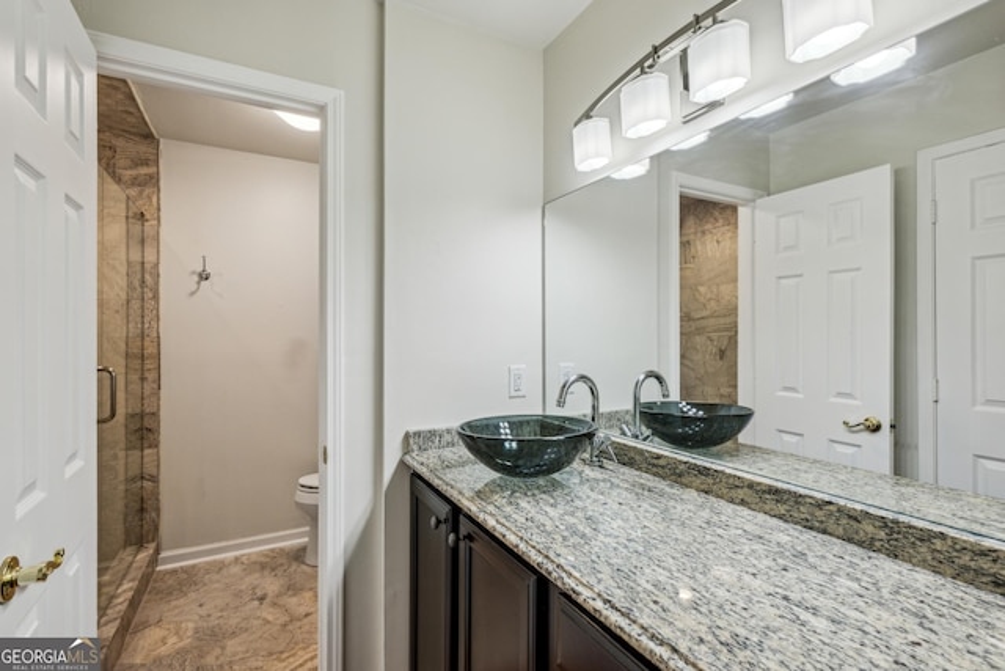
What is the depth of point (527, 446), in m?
1.322
